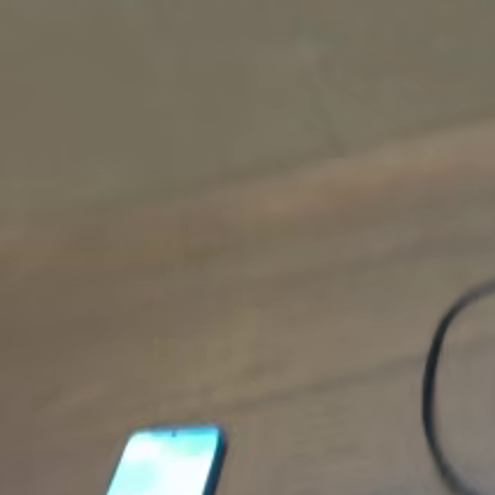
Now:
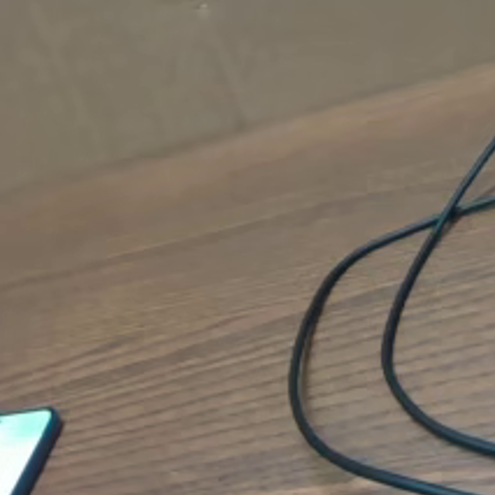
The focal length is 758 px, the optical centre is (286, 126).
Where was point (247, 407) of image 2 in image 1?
[388, 442]
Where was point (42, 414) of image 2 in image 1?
[212, 431]
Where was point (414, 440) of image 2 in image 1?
out of view
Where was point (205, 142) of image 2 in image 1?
[307, 163]
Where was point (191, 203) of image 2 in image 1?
[304, 229]
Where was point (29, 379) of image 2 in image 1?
[189, 397]
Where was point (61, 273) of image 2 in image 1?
[195, 293]
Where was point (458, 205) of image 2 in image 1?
out of view
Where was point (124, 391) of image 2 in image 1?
[276, 416]
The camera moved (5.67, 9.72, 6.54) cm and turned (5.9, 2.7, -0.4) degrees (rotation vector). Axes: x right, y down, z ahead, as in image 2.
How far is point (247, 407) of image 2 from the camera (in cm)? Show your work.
In image 1: (388, 442)
Lens distortion: small
Without the rotation = (388, 442) rotated by (-5.9, -2.7, 0.4) degrees = (353, 537)
Parallax in y = 537 − 407 = 130 px
Pixels from centre = 537 − 126 = 411 px
Depth = (focal length × move down − pixels from centre × move ahead) / parallax = (758 × 9.72 − 411 × 6.54) / 130 = (7367.76 − 2687.94) / 130 = 4679.82 / 130 = 36.0 cm
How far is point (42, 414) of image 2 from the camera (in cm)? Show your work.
In image 1: (212, 431)
Lens distortion: small
Without the rotation = (212, 431) rotated by (-5.9, -2.7, 0.4) degrees = (169, 527)
Parallax in x = 169 − 42 = 127 px
Pixels from centre = 169 − 286 = -117 px
Depth = (focal length × move right − pixels from centre × move ahead) / parallax = (758 × 5.67 − (-117) × 6.54) / 127 = (4297.86 − (-765.18)) / 127 = 5063.04 / 127 = 39.9 cm
